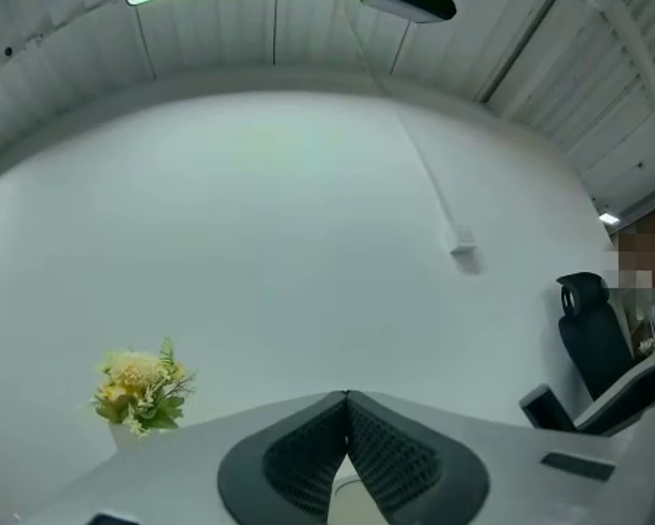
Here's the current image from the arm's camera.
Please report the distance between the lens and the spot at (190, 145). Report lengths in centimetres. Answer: 71 centimetres
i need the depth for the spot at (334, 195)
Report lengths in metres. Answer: 0.66 metres
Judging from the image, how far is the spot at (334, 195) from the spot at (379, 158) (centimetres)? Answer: 27 centimetres
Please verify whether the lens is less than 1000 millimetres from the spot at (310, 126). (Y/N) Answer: Y
